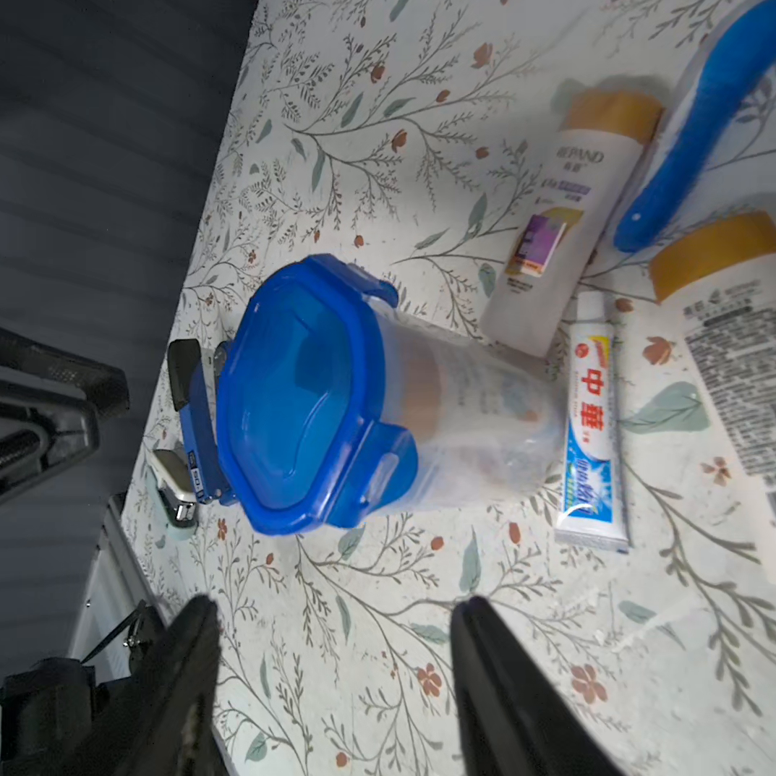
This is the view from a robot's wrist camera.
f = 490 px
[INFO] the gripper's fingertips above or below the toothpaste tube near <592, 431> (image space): below
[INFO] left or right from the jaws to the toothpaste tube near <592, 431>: right
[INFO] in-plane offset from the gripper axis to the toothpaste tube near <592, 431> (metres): right by 0.110; down by 0.040
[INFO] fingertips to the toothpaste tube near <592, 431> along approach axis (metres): 0.116
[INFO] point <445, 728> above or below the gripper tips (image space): below
